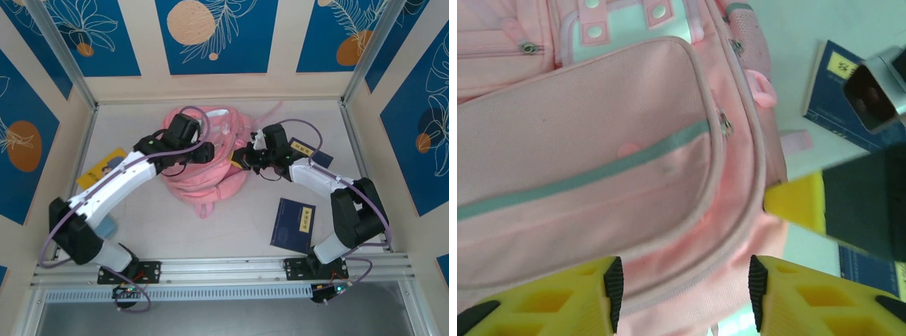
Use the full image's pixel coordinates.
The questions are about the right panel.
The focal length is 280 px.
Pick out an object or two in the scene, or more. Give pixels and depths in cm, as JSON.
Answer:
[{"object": "white table", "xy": [786, 29], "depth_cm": 41.5}, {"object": "dark blue booklet", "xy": [839, 105], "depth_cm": 40.3}, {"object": "large soft pink fabric backpack", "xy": [597, 126], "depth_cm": 21.7}]

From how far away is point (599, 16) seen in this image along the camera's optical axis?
270mm

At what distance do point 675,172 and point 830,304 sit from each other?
12.4 centimetres

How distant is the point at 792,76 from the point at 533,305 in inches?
16.58

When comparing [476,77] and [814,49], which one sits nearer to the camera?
[476,77]

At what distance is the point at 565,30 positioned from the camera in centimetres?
25.7

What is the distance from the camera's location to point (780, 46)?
40.4 cm

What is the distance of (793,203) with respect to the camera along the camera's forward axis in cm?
16.1

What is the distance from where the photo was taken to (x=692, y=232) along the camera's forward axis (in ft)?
0.55

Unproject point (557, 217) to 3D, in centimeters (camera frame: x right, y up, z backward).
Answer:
(-8.6, -3.5, -19.1)

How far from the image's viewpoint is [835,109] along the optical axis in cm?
40.0

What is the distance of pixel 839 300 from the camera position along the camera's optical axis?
0.07 m

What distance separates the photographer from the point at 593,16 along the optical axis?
10.59 inches

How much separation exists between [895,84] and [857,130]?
0.28 metres

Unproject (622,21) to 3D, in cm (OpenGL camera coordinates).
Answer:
(-5.9, 14.5, -27.1)

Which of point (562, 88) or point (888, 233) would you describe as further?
point (562, 88)

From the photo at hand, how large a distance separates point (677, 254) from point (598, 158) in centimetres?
9.6

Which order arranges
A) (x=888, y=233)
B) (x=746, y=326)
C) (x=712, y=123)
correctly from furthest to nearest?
(x=746, y=326) → (x=712, y=123) → (x=888, y=233)
